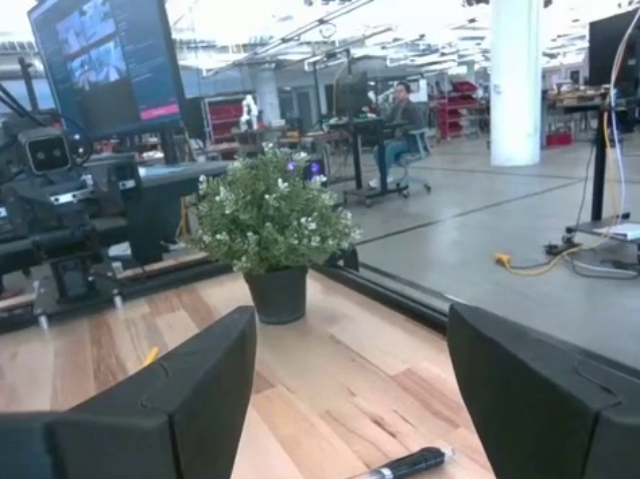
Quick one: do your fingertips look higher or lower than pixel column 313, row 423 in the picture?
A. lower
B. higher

B

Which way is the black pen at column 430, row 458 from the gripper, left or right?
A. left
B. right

B

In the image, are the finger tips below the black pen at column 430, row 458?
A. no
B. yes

A

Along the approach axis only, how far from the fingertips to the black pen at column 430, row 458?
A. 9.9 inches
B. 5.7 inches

B

